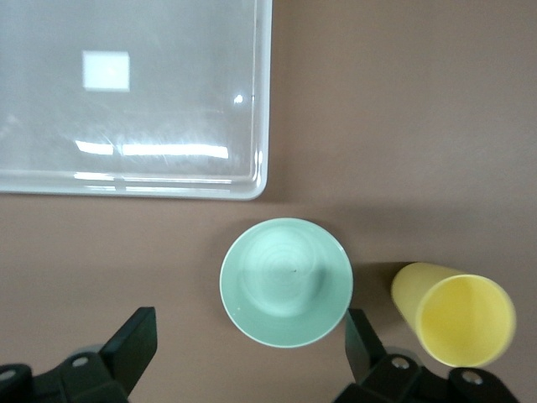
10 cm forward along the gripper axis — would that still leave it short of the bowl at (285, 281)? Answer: yes
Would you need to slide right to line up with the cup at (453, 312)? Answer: yes
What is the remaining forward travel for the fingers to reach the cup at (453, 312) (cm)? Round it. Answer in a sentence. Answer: Ignoring sideways offset, the cup at (453, 312) is ahead of the fingertips along the tool axis by 14 cm.
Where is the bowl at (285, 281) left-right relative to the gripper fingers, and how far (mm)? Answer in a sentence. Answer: The lateral move that lines the hand up with the bowl at (285, 281) is 25 mm right.
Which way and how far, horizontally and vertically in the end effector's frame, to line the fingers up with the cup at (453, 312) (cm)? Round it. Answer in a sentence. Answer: To line the gripper up with the cup at (453, 312) in its own frame, it should move 18 cm right and 5 cm down.
